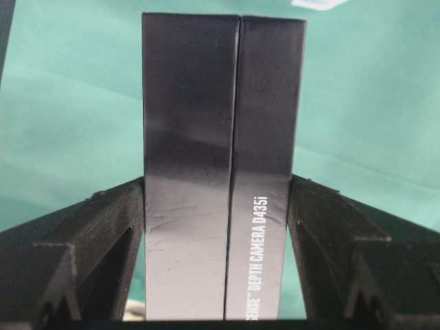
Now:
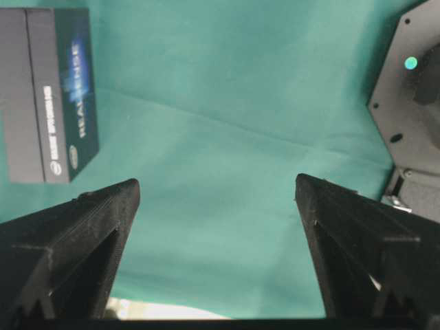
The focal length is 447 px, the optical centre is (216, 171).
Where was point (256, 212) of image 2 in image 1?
hidden
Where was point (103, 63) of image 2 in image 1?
hidden
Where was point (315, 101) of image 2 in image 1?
out of view
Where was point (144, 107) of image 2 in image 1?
hidden
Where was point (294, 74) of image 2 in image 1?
[425, 124]
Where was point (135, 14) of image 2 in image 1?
hidden
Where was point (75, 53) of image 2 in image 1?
hidden
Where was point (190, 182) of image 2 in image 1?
hidden
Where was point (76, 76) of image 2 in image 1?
hidden
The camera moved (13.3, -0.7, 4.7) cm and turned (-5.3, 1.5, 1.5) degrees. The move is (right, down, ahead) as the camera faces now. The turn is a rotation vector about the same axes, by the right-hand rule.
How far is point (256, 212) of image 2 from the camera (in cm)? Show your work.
Same point in image 1: hidden, so can't triangulate
Depth ≈ 47.3 cm
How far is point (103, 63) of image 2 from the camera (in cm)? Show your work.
Same point in image 1: hidden, so can't triangulate
Depth ≈ 42.9 cm
